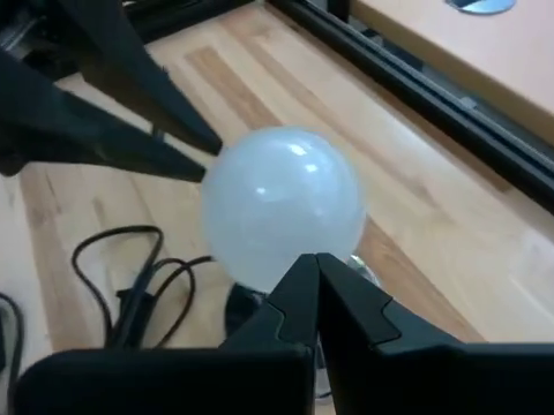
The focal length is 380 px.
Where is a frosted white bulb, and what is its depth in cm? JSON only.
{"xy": [283, 201], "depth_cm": 11.4}
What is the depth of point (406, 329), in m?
0.064
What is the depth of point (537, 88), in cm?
32.9
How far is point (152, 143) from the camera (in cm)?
12.9
